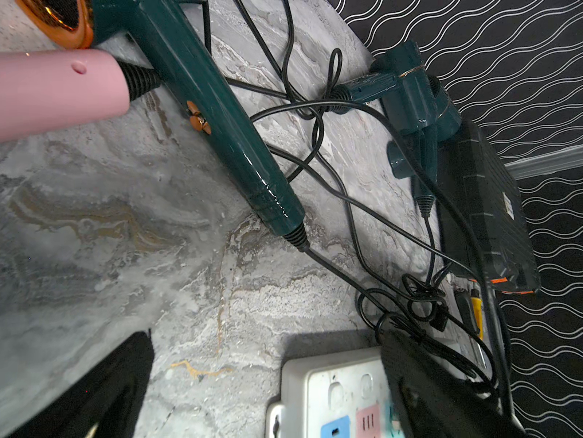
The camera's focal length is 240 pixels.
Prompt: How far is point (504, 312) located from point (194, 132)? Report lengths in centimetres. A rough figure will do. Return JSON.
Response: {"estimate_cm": 83}

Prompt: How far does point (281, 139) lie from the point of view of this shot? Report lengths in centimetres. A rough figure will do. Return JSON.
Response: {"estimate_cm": 24}

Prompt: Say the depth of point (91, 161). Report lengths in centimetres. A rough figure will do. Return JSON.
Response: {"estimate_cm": 13}

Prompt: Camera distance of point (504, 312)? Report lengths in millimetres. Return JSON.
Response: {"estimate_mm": 681}

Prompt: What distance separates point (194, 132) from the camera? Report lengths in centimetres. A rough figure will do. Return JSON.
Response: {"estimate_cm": 18}

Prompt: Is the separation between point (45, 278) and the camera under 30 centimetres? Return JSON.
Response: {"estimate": true}

